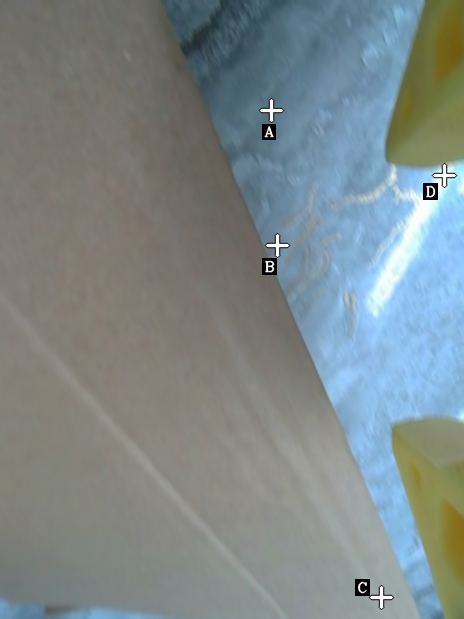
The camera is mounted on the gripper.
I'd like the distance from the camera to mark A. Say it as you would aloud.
Thirteen centimetres.

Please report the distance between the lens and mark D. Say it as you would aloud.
Fourteen centimetres.

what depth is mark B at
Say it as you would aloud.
Sixteen centimetres.

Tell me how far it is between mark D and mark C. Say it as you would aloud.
Fifteen centimetres.

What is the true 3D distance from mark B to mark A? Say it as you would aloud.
Five centimetres.

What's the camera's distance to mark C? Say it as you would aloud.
Sixteen centimetres.

